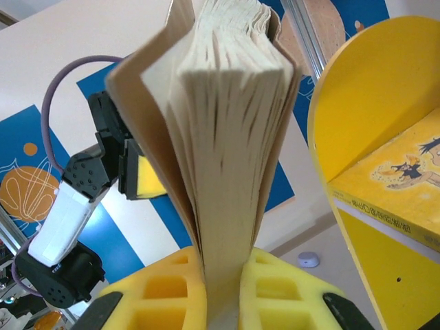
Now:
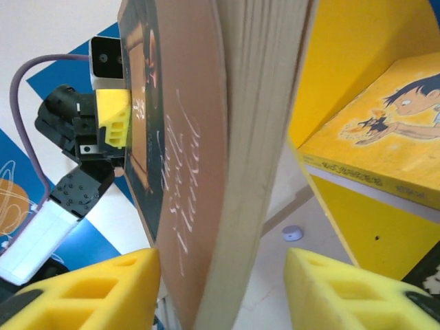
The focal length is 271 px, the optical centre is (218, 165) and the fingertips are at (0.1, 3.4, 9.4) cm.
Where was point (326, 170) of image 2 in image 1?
[355, 208]
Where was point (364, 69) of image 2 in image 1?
[402, 113]
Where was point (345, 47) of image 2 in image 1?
[384, 91]
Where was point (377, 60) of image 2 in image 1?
[416, 106]
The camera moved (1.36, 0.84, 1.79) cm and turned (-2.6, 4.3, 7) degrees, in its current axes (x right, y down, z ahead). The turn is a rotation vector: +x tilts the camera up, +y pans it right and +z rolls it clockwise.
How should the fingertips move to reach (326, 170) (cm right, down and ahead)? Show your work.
Same point in image 1: (355, 208)
Lens distortion: small
With the camera's turn undone = (355, 208) rotated by (2.6, -4.3, -7) degrees = (333, 179)
Disparity in y = 179 - 170 = 9 px, too small to triangulate
Estimated depth ~ 22.6 cm
Right of the camera = (x - centre x) * depth / focal length = (326 - 218) * 22.6 / 271 = 9.0 cm
Down from the camera = (y - centre y) * depth / focal length = (170 - 165) * 22.6 / 271 = 0.4 cm
From the fingertips = (right, down, depth) - fingertips = (9.0, 0.4, 22.6) - (0.1, 3.4, 9.4) = (8.9, -3.0, 13.2) cm
Between the fingers? no
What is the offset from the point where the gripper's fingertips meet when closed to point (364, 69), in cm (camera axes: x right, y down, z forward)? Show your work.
Same point in image 1: (402, 113)
Lens distortion: small
With the camera's turn undone = (402, 113) rotated by (2.6, -4.3, -7) degrees = (368, 83)
Disparity in y = 83 - 69 = 14 px
Pixels from centre = 83 - 165 = -82 px
Depth = (focal length * move down - pixels from centre * move ahead) / disparity = (271 * 0.84 - (-82) * 1.79) / 14 = (227.64 - (-146.78)) / 14 = 374.42 / 14 = 26.7 cm
Right of the camera ~ 14.5 cm
Down from the camera ~ -9.6 cm
From the fingertips = (right, down, depth) - fingertips = (14.5, -9.6, 26.7) - (0.1, 3.4, 9.4) = (14.4, -13.0, 17.3) cm
Between the fingers? no
